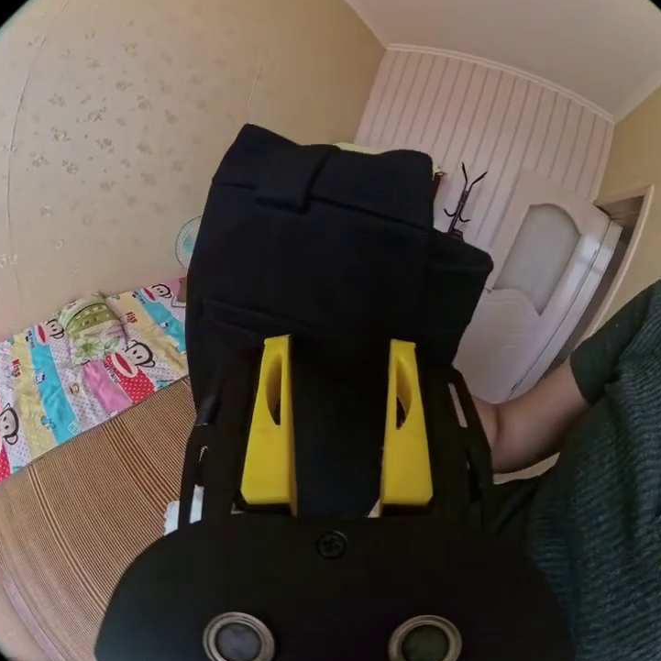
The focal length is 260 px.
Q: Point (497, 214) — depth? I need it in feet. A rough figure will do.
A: about 7 ft
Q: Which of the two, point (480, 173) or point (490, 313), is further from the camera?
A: point (490, 313)
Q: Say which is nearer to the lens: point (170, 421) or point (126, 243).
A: point (170, 421)
